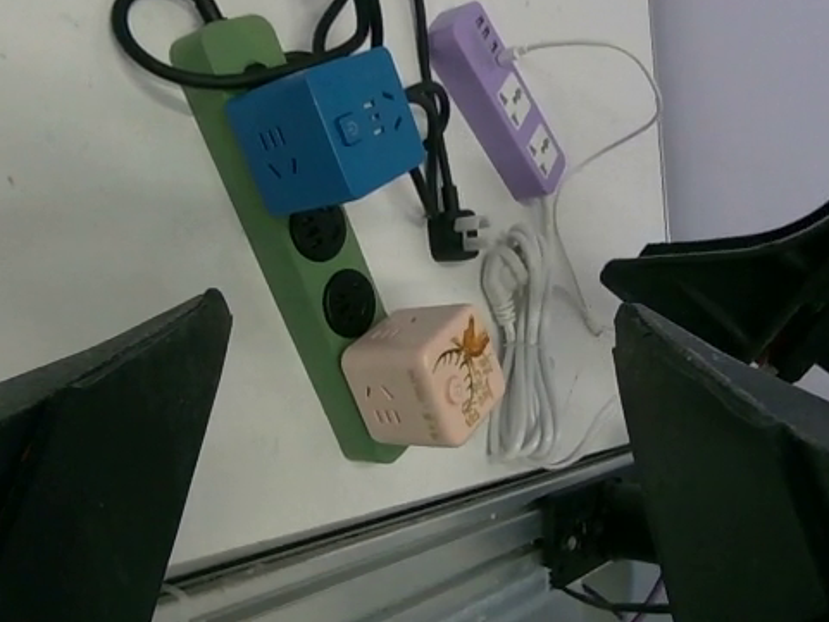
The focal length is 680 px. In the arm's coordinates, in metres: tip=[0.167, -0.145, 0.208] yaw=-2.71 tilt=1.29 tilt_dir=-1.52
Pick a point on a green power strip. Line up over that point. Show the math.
Green power strip: pixel (307, 254)
Spot straight below the gripper: (41, 340)
Offset right in the image ≈ 0.107 m
Offset up in the image ≈ 0.050 m
Image right, in the arm's axes = (cos(yaw), sin(yaw)) = (cos(-2.71), sin(-2.71)) = (-0.908, -0.418)
Image up, in the arm's axes = (-sin(yaw), cos(yaw)) = (0.418, -0.908)
Move = offset right · image right + offset up · image up = 0.107 · (-0.908, -0.418) + 0.050 · (0.418, -0.908) = (-0.076, -0.090) m
Target = tip + move = (0.167, -0.145) + (-0.076, -0.090) = (0.091, -0.235) m
Length of the move = √((-0.076)² + (-0.090)²) = 0.118 m
Lined up already (within 0.02 m)? 0.118 ≥ 0.02, so no
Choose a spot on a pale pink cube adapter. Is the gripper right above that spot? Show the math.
Pale pink cube adapter: pixel (423, 371)
Spot straight below the gripper: (41, 340)
Offset right in the image ≈ 0.135 m
Offset up in the image ≈ -0.007 m
Image right, in the arm's axes = (cos(yaw), sin(yaw)) = (cos(-2.71), sin(-2.71)) = (-0.908, -0.418)
Image up, in the arm's axes = (-sin(yaw), cos(yaw)) = (0.418, -0.908)
Move = offset right · image right + offset up · image up = 0.135 · (-0.908, -0.418) + (-0.007) · (0.418, -0.908) = (-0.126, -0.050) m
Target = tip + move = (0.167, -0.145) + (-0.126, -0.050) = (0.041, -0.195) m
Length of the move = √((-0.126)² + (-0.050)²) = 0.136 m
Lined up (within 0.02 m)? 0.136 ≥ 0.02, so no
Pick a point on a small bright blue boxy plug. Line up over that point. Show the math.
Small bright blue boxy plug: pixel (328, 133)
Spot straight below the gripper: (41, 340)
Offset right in the image ≈ 0.065 m
Offset up in the image ≈ 0.088 m
Image right, in the arm's axes = (cos(yaw), sin(yaw)) = (cos(-2.71), sin(-2.71)) = (-0.908, -0.418)
Image up, in the arm's axes = (-sin(yaw), cos(yaw)) = (0.418, -0.908)
Move = offset right · image right + offset up · image up = 0.065 · (-0.908, -0.418) + 0.088 · (0.418, -0.908) = (-0.022, -0.107) m
Target = tip + move = (0.167, -0.145) + (-0.022, -0.107) = (0.145, -0.252) m
Length of the move = √((-0.022)² + (-0.107)²) = 0.109 m
Lined up already (within 0.02 m)? 0.109 ≥ 0.02, so no
